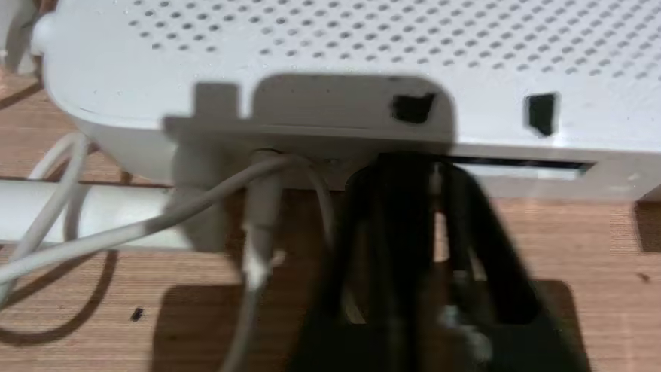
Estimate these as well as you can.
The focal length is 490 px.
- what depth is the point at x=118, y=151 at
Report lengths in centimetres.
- The camera is 12.6 cm from the point at x=118, y=151.
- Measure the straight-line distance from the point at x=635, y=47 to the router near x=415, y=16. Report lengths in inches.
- About 2.2 in apart.
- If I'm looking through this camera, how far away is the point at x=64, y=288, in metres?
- I'd estimate 0.132 m.
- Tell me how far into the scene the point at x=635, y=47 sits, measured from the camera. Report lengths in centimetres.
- I'd say 11.6 cm.
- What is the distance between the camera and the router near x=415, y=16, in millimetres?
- 119 mm or so.
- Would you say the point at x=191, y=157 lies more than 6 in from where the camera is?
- No.
